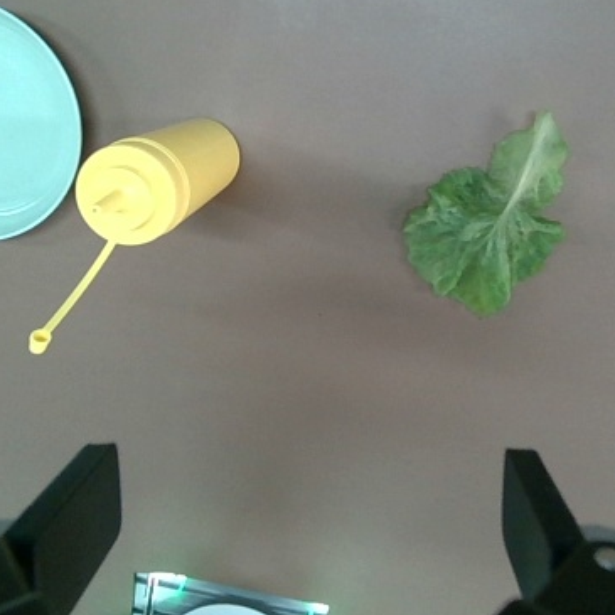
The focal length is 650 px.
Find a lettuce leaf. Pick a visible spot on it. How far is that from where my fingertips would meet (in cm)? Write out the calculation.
Where the fingertips would meet: pixel (318, 462), depth ≈ 16.4 cm
Lettuce leaf: pixel (487, 223), depth ≈ 52.8 cm
Forward = object depth - fingertip depth = 52.8 - 16.4 = 36.4 cm
Right of the fingertips ≈ 11.3 cm
Down from the fingertips ≈ -6.1 cm
Distance = √(forward² + right² + down²) = √(36.4² + 11.3² + (-6.1)²) = 38.6 cm
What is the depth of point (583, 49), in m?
0.505
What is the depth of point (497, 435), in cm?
59.2
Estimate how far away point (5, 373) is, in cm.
60.6
